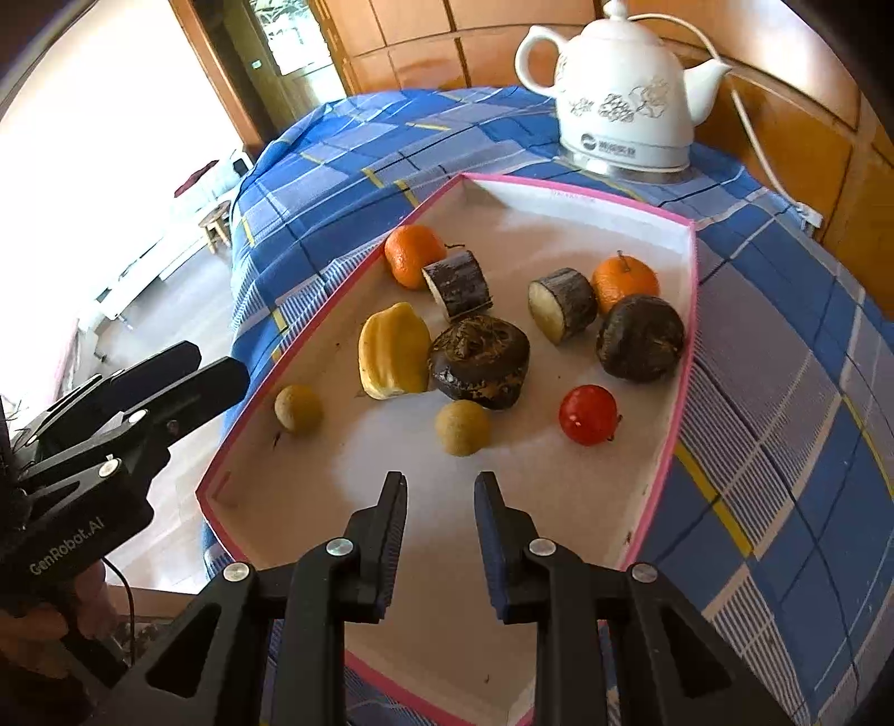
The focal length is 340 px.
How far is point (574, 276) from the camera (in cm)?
15.5
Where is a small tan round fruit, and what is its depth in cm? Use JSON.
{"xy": [462, 428], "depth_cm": 14.2}
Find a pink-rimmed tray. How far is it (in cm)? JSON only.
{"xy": [685, 358], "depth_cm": 12.6}
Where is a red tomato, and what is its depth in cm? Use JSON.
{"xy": [588, 415], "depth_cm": 13.0}
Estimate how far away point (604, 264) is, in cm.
15.6
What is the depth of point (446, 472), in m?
0.154
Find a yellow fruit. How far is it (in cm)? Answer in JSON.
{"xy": [393, 352], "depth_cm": 16.5}
